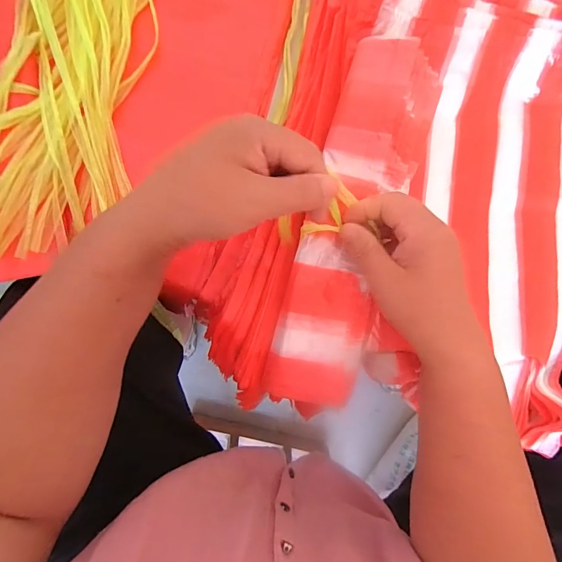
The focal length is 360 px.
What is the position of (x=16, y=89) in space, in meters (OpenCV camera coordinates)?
(-0.238, -0.172, 0.322)

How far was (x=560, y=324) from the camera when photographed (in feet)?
1.229

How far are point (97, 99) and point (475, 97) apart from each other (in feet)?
1.215

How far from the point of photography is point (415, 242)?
0.250 meters

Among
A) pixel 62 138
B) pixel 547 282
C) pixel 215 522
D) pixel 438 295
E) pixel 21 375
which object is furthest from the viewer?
pixel 547 282

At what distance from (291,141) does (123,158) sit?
20.9 cm

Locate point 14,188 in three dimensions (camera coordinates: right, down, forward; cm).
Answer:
(-23.1, -8.0, 31.1)

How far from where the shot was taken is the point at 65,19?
0.331 metres

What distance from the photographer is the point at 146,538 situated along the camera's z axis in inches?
9.73

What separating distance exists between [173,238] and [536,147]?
39.3 cm

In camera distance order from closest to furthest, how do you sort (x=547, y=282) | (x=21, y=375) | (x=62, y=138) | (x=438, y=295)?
(x=21, y=375)
(x=438, y=295)
(x=62, y=138)
(x=547, y=282)

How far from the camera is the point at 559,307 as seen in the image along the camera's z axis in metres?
0.374

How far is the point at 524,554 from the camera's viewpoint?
0.840 feet

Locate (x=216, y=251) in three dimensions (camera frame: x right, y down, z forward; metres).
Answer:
(-0.067, -0.031, 0.373)

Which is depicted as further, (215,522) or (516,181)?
(516,181)

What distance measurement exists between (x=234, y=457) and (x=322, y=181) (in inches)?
11.94

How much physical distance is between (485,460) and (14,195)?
0.440 metres

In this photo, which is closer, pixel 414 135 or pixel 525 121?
pixel 414 135

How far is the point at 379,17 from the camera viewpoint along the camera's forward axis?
12.65 inches

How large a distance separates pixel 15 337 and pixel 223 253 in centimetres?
19.6

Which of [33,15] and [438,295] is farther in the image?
[33,15]

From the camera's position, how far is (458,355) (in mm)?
267

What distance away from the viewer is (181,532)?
26.1cm
